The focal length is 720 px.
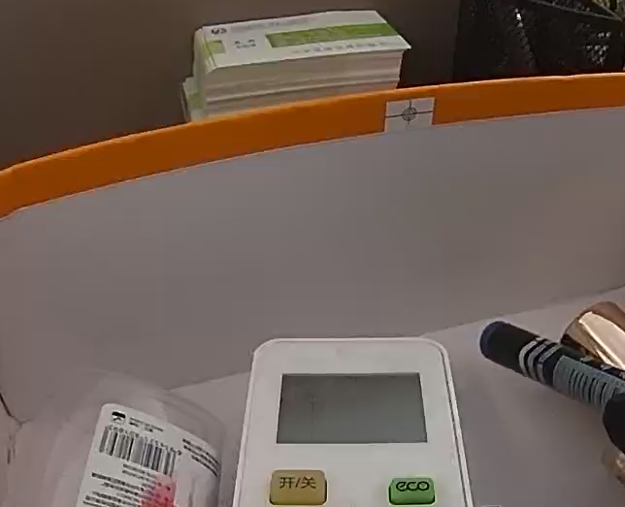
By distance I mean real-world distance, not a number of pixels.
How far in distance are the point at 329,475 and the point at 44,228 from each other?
0.341 feet

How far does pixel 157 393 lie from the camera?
0.244 m

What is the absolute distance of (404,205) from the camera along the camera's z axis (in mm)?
226

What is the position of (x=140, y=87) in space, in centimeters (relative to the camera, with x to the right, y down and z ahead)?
(-8.7, -8.5, 35.5)

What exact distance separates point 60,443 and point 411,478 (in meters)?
0.136

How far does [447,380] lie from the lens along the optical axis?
17.5cm

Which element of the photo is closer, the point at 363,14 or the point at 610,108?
the point at 610,108

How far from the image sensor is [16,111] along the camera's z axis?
343mm

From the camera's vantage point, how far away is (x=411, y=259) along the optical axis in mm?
239

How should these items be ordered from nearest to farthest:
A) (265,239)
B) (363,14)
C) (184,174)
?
(184,174), (265,239), (363,14)

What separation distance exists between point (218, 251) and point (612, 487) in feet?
0.482

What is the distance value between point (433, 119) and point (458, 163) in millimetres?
19

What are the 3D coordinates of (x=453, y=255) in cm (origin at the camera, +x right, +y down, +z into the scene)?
(4.8, 0.0, 24.4)

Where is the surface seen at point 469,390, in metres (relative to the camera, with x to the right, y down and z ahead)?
(0.055, 0.048, 0.247)

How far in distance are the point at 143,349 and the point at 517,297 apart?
0.140m

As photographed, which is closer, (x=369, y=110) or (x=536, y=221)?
(x=369, y=110)

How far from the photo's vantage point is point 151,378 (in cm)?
24.2

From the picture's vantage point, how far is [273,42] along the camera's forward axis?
1.086 ft

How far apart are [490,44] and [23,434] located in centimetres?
25.9

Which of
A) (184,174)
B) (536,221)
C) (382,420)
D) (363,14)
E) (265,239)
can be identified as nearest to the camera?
(382,420)

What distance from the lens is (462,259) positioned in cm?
24.6

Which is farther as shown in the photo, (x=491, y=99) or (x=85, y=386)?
(x=85, y=386)

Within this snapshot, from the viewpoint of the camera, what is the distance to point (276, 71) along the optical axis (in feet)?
1.046
